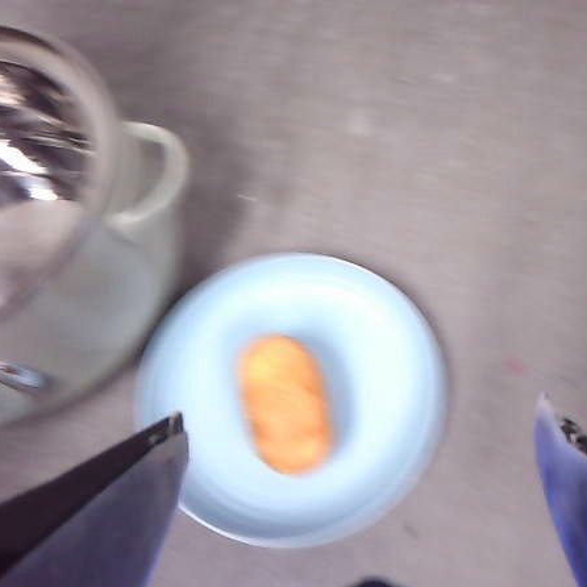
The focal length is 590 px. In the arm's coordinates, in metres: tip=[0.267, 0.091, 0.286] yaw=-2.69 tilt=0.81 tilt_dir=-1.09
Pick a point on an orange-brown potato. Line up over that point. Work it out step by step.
Orange-brown potato: pixel (282, 388)
Going straight down, the gripper lands at: (371, 534)
Gap right in the picture ~ -0.055 m
Gap up in the picture ~ 0.078 m
Picture right, in the arm's axes = (cos(yaw), sin(yaw)) = (cos(-2.69), sin(-2.69)) = (-0.900, -0.436)
Picture up, in the arm's axes = (-sin(yaw), cos(yaw)) = (0.436, -0.900)
Move = gap right * picture right + gap up * picture up = -0.055 * (-0.900, -0.436) + 0.078 * (0.436, -0.900) = (0.084, -0.046) m
Target = tip + move = (0.267, 0.091) + (0.084, -0.046) = (0.351, 0.045) m
Length of the move = sqrt(0.084**2 + (-0.046)**2) = 0.096 m
Lined up before moving (within 0.02 m)? 0.096 >= 0.02, so no
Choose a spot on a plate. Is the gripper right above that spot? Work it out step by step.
Plate: pixel (367, 334)
Going straight down, the gripper lands at: (371, 534)
Gap right in the picture ~ -0.003 m
Gap up in the picture ~ 0.133 m
Picture right, in the arm's axes = (cos(yaw), sin(yaw)) = (cos(-2.69), sin(-2.69)) = (-0.900, -0.436)
Picture up, in the arm's axes = (-sin(yaw), cos(yaw)) = (0.436, -0.900)
Move = gap right * picture right + gap up * picture up = -0.003 * (-0.900, -0.436) + 0.133 * (0.436, -0.900) = (0.061, -0.118) m
Target = tip + move = (0.267, 0.091) + (0.061, -0.118) = (0.328, -0.027) m
Length of the move = sqrt(0.061**2 + (-0.118)**2) = 0.133 m
Lined up (within 0.02 m)? 0.133 >= 0.02, so no
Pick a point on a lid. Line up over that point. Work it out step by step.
Lid: pixel (25, 119)
Going straight down, the gripper lands at: (371, 534)
Gap right in the picture ~ -0.242 m
Gap up in the picture ~ 0.265 m
Picture right, in the arm's axes = (cos(yaw), sin(yaw)) = (cos(-2.69), sin(-2.69)) = (-0.900, -0.436)
Picture up, in the arm's axes = (-sin(yaw), cos(yaw)) = (0.436, -0.900)
Move = gap right * picture right + gap up * picture up = -0.242 * (-0.900, -0.436) + 0.265 * (0.436, -0.900) = (0.333, -0.133) m
Target = tip + move = (0.267, 0.091) + (0.333, -0.133) = (0.600, -0.042) m
Length of the move = sqrt(0.333**2 + (-0.133)**2) = 0.359 m
Lined up before moving (within 0.02 m)? 0.359 >= 0.02, so no
